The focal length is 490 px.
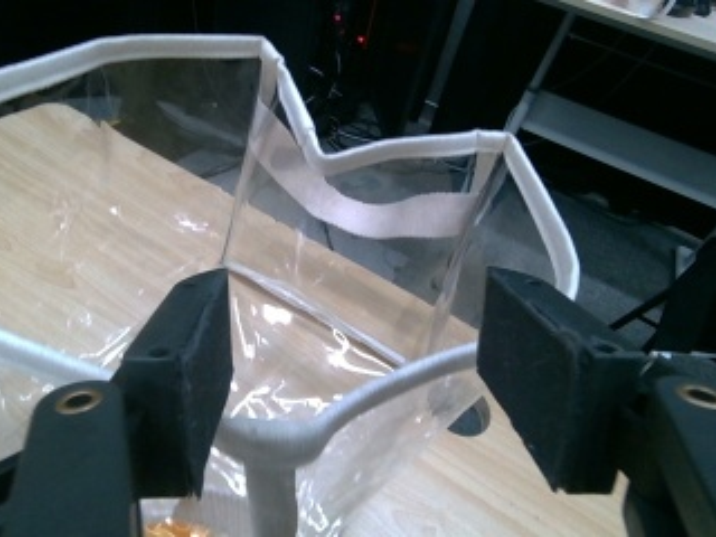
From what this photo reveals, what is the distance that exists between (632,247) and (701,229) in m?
0.309

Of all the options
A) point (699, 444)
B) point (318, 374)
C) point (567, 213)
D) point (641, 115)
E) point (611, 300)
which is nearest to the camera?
point (699, 444)

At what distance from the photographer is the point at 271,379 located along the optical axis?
0.350 m

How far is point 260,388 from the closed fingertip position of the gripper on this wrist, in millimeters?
252

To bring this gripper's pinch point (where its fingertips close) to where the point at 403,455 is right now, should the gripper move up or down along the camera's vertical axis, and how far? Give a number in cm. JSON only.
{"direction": "down", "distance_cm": 12.0}

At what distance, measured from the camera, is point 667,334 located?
2.819 feet

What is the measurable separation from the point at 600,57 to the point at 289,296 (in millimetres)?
1732

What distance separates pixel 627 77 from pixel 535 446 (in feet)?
6.429

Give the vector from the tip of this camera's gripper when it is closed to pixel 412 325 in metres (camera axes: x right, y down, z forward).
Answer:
(0.047, 0.042, 0.306)

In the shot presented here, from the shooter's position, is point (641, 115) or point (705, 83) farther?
point (641, 115)

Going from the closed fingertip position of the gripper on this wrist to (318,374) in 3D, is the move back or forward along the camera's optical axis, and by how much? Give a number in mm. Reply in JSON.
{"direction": "forward", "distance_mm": 250}

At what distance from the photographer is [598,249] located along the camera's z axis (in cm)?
180.7

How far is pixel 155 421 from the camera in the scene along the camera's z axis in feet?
0.217

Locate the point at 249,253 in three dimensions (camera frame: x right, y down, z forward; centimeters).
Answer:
(-9.8, -1.3, 43.2)

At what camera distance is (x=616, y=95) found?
5.751ft

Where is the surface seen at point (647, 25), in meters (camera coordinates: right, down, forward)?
(0.664, -0.560, 1.178)

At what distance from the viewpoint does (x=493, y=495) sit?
12.91 inches

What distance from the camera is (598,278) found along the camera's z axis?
1.679 metres

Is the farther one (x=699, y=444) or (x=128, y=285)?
(x=128, y=285)

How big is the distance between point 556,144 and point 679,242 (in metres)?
0.596

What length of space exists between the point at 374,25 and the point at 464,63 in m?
0.378

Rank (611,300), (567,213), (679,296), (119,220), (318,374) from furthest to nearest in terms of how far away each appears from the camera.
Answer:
(567,213) > (611,300) > (679,296) > (119,220) > (318,374)

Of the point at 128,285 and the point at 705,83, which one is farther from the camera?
the point at 705,83

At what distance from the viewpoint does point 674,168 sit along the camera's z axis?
169.5 centimetres

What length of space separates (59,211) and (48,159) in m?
0.087

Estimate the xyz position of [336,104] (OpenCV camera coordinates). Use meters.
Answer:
(-0.087, -0.651, 1.924)

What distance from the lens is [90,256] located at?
1.276 feet
